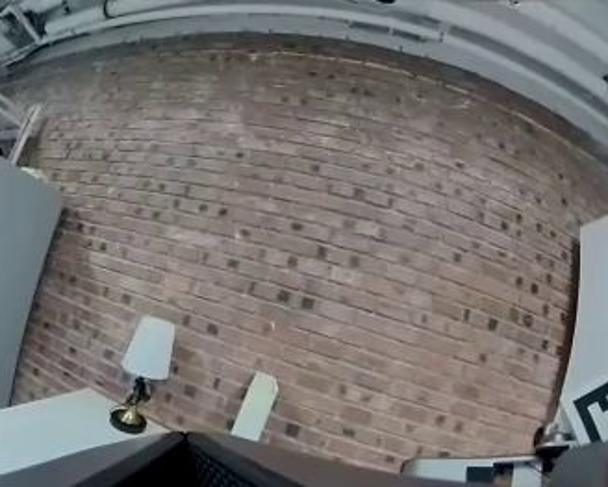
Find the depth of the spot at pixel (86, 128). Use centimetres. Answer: About 111.5 centimetres
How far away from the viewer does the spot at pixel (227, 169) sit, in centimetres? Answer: About 106.5 centimetres
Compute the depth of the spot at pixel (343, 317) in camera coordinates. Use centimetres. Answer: About 94.1 centimetres
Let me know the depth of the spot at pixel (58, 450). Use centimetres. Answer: About 37.6 centimetres
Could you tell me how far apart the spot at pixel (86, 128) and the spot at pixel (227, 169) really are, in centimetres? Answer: About 84.1 centimetres
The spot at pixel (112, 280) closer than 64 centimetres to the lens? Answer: No
